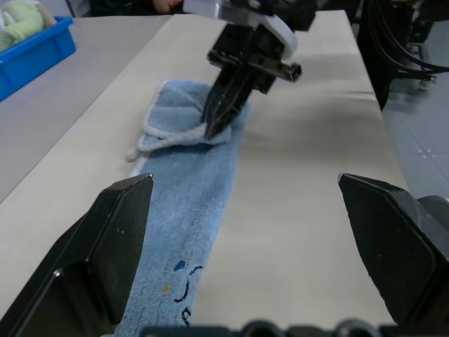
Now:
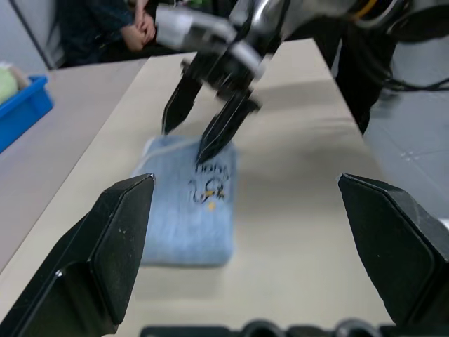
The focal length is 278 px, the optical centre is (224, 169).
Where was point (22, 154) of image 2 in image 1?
[41, 91]
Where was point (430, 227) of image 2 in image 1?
on the gripper
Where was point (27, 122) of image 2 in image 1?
[49, 62]
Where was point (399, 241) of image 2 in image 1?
on the gripper
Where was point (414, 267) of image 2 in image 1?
on the gripper
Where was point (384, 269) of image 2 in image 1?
on the gripper
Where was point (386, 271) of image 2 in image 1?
on the gripper
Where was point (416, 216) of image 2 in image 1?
on the gripper
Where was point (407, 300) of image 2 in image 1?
on the gripper
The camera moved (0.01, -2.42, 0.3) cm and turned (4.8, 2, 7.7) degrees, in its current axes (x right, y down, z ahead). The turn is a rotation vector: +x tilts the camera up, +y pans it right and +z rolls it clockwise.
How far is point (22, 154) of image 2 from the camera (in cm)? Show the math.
Match in image 1: (41, 91)
Lens distortion: too large to triangulate
Depth ≈ 44.5 cm
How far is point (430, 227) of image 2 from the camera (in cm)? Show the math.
Match in image 1: it moves with the camera, so can't triangulate
Depth ≈ 6.5 cm
